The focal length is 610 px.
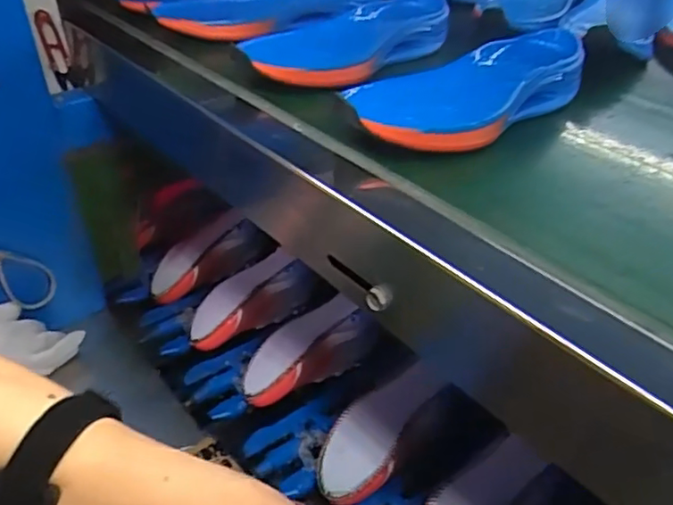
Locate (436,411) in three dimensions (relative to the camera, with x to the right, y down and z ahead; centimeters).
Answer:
(11.3, 17.9, 68.0)

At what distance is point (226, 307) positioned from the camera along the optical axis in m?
0.841

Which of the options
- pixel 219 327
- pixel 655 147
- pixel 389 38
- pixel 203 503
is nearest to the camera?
pixel 203 503

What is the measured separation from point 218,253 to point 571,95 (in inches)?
22.40

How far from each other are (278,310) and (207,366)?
0.416ft

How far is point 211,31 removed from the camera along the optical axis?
2.027 ft

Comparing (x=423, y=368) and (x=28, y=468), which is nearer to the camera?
(x=28, y=468)

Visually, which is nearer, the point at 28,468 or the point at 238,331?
the point at 28,468

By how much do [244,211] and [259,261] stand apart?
0.272ft

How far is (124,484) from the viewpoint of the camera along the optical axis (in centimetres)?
27.1

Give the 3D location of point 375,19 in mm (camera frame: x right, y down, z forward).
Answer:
(40, -241, 626)

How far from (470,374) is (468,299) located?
0.274ft

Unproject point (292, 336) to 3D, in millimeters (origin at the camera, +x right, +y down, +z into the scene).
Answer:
(-57, 110, 788)

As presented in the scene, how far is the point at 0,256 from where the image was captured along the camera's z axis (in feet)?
2.349

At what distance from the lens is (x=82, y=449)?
0.276m

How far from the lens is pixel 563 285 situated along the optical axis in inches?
12.65

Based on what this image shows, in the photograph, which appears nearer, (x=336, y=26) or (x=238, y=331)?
(x=336, y=26)

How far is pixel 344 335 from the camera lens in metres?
0.787

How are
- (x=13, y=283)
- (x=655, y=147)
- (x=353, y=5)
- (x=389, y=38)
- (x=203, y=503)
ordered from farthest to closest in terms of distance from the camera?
(x=13, y=283), (x=353, y=5), (x=389, y=38), (x=655, y=147), (x=203, y=503)

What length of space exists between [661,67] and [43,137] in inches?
27.61

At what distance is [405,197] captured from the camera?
1.312ft

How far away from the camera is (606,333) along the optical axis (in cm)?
30.0

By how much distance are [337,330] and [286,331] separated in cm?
7.0
